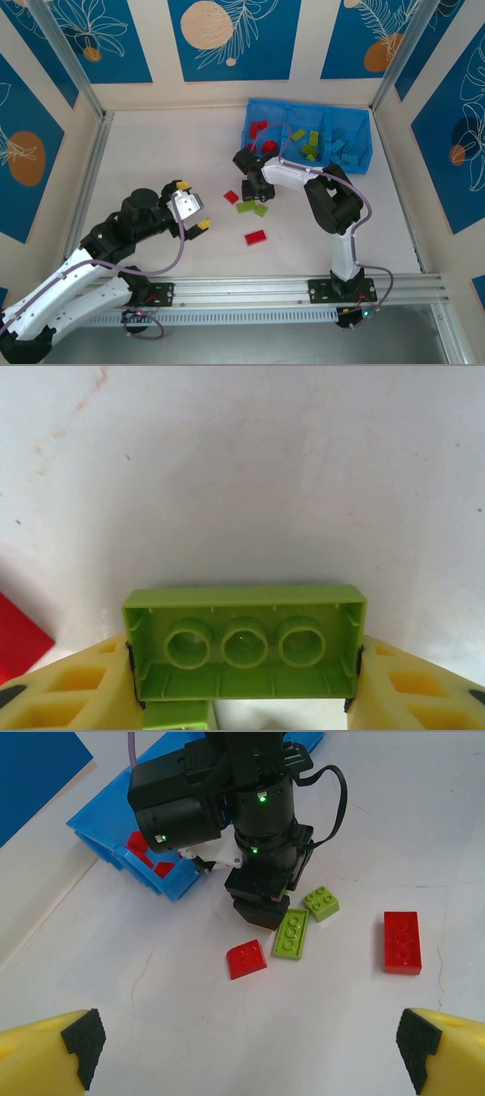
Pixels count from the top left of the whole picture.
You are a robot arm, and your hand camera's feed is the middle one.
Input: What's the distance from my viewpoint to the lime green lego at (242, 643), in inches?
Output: I'd estimate 3.3 inches.
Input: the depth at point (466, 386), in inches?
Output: It's 2.9 inches away.
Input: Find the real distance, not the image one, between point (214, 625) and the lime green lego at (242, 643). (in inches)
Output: approx 0.4 inches
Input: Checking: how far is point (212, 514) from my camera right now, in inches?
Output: Approximately 3.3 inches.
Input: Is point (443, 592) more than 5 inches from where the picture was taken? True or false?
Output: false
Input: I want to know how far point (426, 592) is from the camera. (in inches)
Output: About 3.5 inches from the camera.
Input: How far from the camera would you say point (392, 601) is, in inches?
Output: 3.6 inches from the camera.
